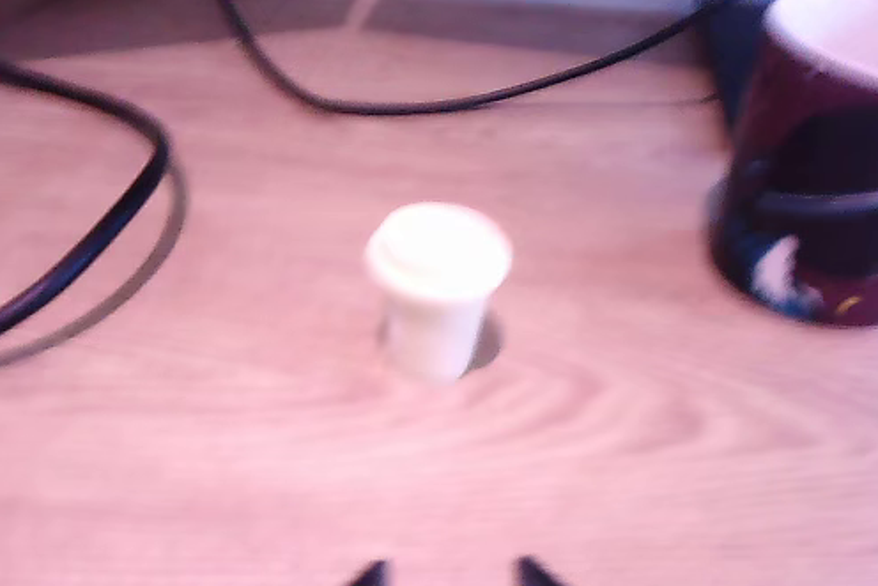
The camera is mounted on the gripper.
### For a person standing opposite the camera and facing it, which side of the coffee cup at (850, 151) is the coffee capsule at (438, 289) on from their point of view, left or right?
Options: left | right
right

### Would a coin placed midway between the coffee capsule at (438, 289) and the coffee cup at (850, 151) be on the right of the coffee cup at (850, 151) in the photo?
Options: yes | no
no

